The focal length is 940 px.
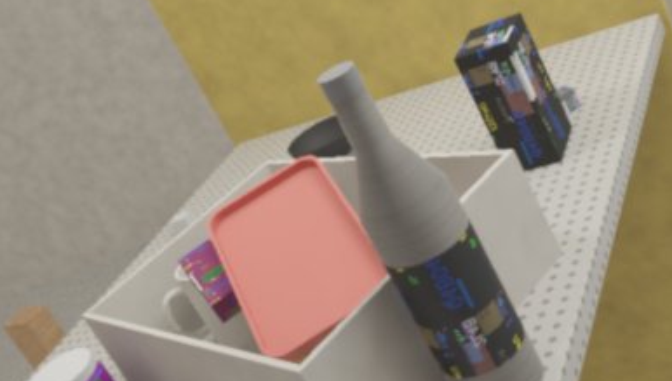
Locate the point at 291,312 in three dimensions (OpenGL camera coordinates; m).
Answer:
(-0.041, -0.113, -0.876)

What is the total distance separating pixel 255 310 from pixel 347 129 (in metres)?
0.276

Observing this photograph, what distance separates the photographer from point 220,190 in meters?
1.560

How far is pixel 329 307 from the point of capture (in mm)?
861

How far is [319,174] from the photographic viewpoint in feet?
3.255

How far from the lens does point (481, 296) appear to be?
720mm

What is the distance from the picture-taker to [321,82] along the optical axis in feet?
2.210

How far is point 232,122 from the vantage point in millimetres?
1718

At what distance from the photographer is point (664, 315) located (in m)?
1.591

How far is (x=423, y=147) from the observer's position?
1.301m

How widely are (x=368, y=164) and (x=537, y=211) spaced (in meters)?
0.257

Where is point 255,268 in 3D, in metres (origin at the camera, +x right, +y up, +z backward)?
(-0.080, -0.078, -0.936)

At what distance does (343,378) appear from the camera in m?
0.740

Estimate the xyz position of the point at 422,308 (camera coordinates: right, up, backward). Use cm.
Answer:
(6.6, -9.0, -72.5)
